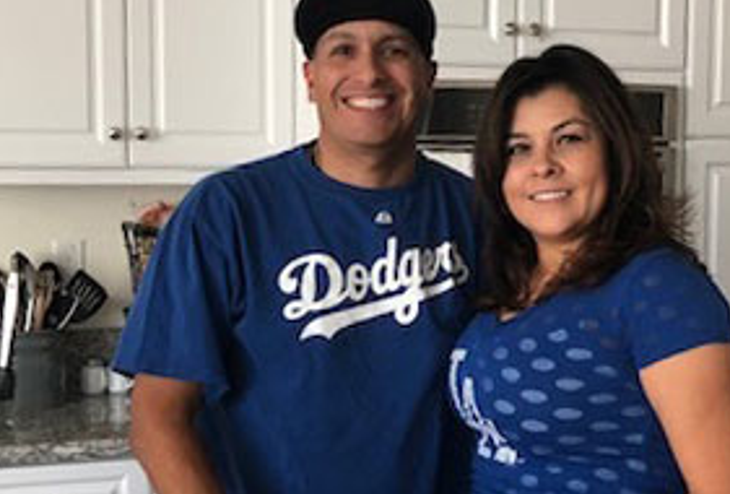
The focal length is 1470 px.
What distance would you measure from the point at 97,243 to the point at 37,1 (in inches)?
25.4

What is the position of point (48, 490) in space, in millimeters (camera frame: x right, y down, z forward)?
(-611, 469, 2836)

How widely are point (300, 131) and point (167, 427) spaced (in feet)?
5.01

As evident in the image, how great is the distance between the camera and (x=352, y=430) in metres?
1.84

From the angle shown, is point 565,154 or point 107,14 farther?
point 107,14

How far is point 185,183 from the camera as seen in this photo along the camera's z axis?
132 inches

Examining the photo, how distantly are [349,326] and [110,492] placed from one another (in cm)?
120

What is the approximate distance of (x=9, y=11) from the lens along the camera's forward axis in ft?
10.1

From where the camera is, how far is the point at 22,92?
3.10 m

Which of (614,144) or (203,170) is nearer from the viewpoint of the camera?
(614,144)

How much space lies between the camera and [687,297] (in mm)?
1551

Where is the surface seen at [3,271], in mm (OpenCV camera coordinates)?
(-830, 57, 3392)

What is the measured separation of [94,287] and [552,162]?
1.93m

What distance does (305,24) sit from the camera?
1.92 meters

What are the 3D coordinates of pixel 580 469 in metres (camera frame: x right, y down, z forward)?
(0.24, 0.24, 1.60)

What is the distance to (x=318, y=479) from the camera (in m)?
1.84

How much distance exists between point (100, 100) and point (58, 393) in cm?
66

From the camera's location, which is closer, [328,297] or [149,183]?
[328,297]

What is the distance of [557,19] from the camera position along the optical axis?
3.22m

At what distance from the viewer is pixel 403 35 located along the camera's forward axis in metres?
1.89

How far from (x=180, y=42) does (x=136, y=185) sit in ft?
1.34
